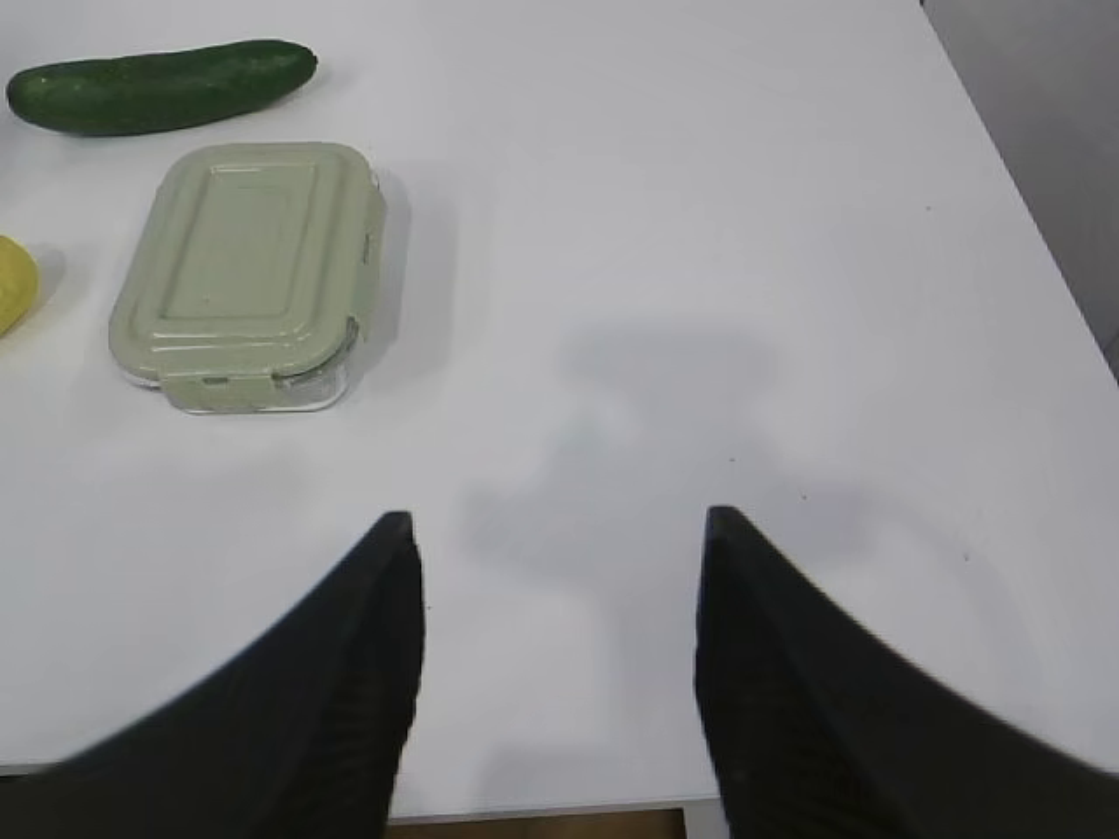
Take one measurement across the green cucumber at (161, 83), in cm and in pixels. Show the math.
Actual size ≈ 4.1 cm
Opposite edges: (158, 55), (167, 129)
Size in pixels = √((167 - 158)² + (129 - 55)²) = 75 px
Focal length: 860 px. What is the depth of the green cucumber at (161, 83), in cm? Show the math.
Distance = focal length × actual size / size in pixels = 860 × 4.1 / 75 = 47.0 cm
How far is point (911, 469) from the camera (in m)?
0.377
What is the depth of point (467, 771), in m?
0.312
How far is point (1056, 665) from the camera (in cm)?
32.8
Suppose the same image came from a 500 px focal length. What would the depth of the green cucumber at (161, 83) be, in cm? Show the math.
Distance = focal length × actual size / size in pixels = 500 × 4.1 / 75 = 27.3 cm
